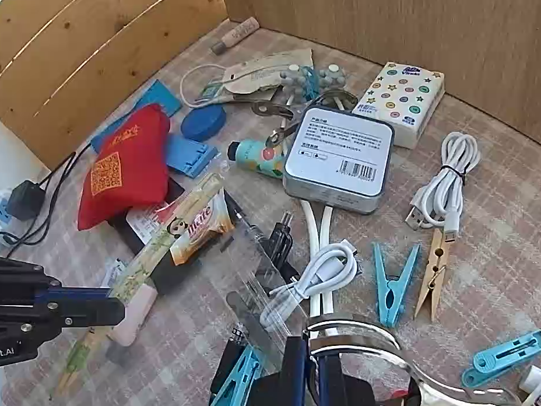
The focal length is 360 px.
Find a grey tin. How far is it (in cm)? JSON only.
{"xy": [340, 157], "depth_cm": 23.4}
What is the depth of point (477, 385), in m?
0.18
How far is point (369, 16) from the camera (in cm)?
27.4
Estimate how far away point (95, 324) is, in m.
0.19
